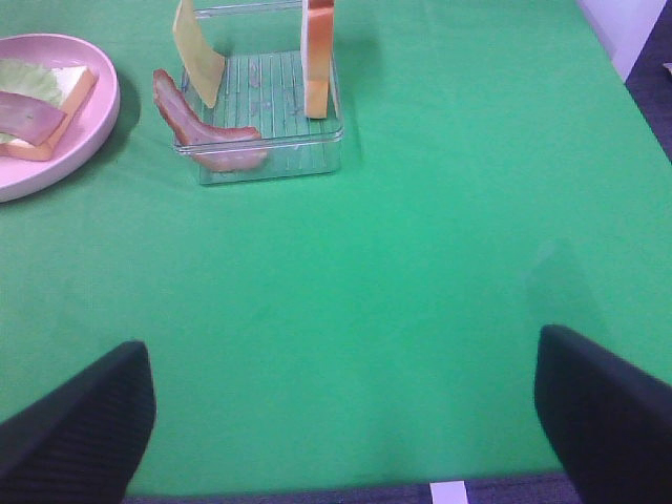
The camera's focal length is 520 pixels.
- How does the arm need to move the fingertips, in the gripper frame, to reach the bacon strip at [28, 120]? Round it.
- 10 inches left / 0 inches up / 14 inches forward
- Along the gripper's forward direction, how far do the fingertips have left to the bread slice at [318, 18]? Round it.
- Approximately 13 inches
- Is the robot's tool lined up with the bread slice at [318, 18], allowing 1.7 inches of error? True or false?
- False
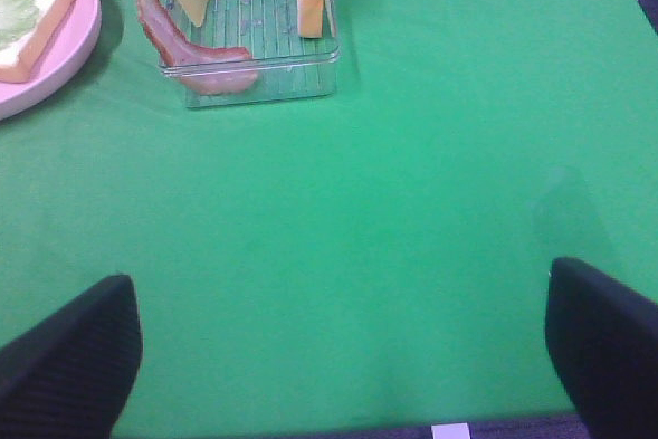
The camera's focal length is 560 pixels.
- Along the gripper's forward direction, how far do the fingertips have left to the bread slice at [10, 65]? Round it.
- Approximately 13 inches
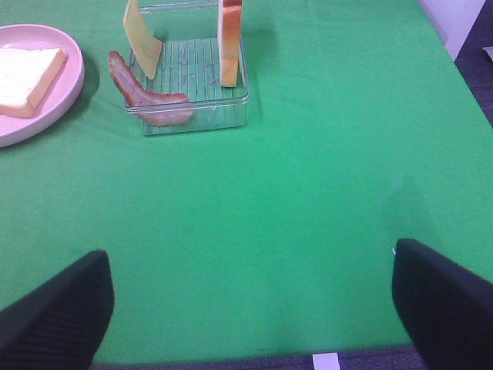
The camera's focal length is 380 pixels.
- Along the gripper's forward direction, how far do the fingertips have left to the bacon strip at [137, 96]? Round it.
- Approximately 13 inches
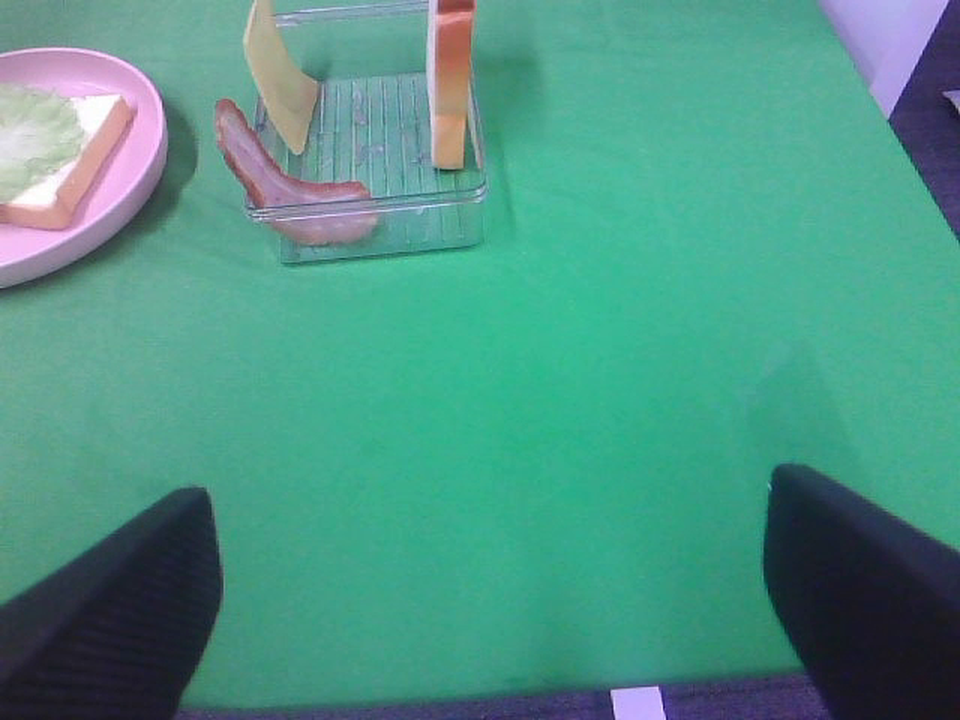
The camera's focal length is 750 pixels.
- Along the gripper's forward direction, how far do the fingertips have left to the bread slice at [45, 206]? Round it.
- Approximately 13 inches
